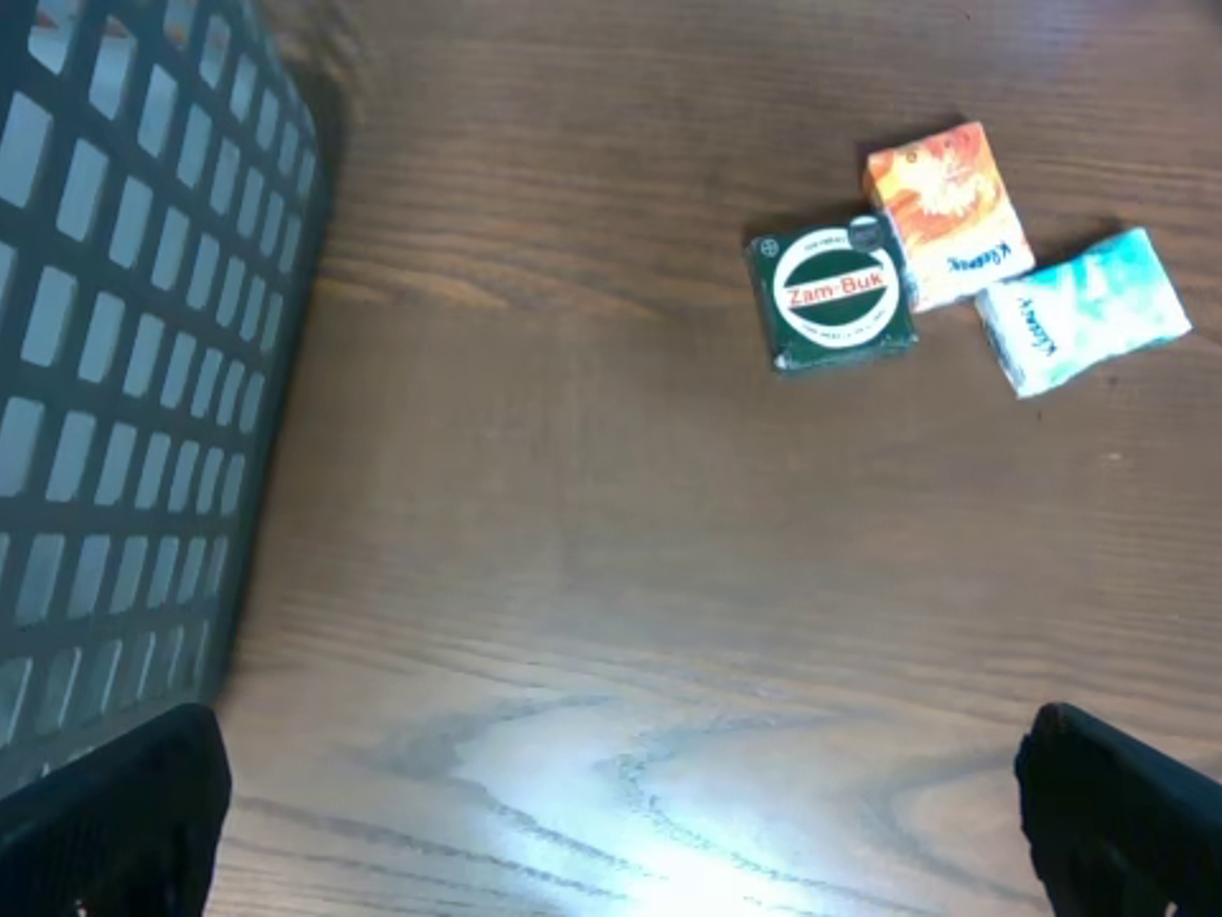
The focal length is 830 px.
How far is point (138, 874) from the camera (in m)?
0.085
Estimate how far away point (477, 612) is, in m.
0.389
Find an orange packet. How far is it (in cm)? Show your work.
Pixel: (933, 179)
Edge pixels: (919, 144), (977, 291)
Span in pixels = sqrt((977 - 919)^2 + (291 - 144)^2) = 158 px
Actual span ≈ 7.2 cm
Distance = focal length * actual span / span in pixels = 830 * 7.2 / 158 = 37.8 cm
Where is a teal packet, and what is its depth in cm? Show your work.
Pixel: (1085, 309)
Edge pixels: (997, 348), (1166, 278)
Span in pixels = sqrt((1166 - 997)^2 + (348 - 278)^2) = 183 px
Actual span ≈ 7.6 cm
Distance = focal length * actual span / span in pixels = 830 * 7.6 / 183 = 34.5 cm
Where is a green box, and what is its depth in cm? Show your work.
Pixel: (826, 268)
Edge pixels: (762, 308), (907, 279)
Span in pixels = sqrt((907 - 762)^2 + (308 - 279)^2) = 148 px
Actual span ≈ 6.6 cm
Distance = focal length * actual span / span in pixels = 830 * 6.6 / 148 = 37.0 cm
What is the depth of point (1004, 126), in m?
0.401
